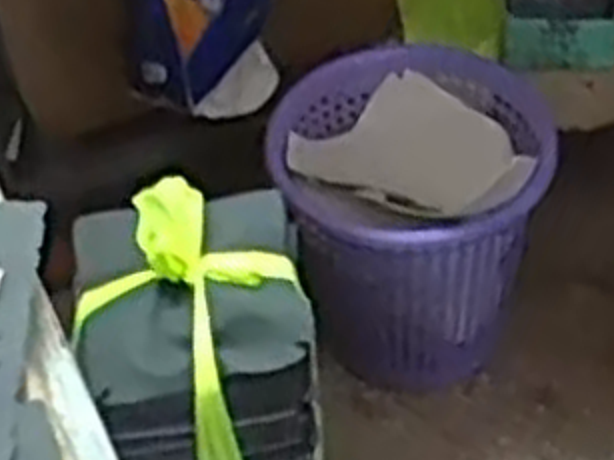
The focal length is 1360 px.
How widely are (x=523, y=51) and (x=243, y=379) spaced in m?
0.81

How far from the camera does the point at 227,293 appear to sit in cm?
105.8

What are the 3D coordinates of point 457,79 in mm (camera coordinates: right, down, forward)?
(167, -169, 1507)

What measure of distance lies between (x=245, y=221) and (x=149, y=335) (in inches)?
5.80

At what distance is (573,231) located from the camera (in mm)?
1664

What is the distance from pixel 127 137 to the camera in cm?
185.1

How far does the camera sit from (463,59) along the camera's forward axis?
59.02 inches

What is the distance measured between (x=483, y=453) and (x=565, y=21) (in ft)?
1.76

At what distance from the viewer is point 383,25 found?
6.200 ft

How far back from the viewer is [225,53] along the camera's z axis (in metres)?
1.55

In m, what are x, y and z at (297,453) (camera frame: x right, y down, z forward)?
(-0.007, 0.175, 1.079)

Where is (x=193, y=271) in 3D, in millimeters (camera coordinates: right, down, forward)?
(-89, 32, 1077)

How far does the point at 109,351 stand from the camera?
1030mm

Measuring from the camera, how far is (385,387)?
1.53 meters

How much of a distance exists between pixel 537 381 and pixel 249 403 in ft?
1.84

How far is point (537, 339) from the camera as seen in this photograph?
1655mm
